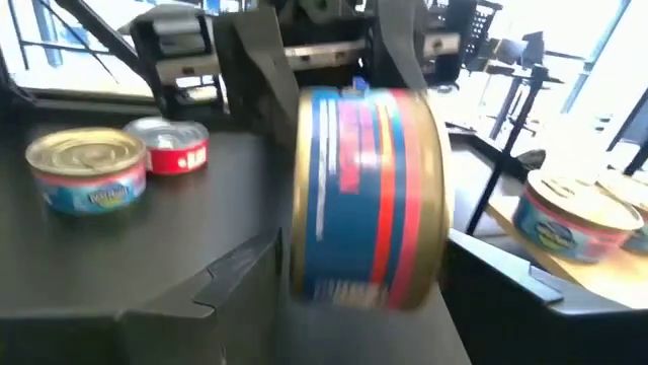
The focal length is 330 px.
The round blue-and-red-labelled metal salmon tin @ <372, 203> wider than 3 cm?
yes
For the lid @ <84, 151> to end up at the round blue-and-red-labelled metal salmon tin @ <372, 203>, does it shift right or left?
right
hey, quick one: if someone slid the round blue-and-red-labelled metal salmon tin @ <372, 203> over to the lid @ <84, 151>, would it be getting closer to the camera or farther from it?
farther
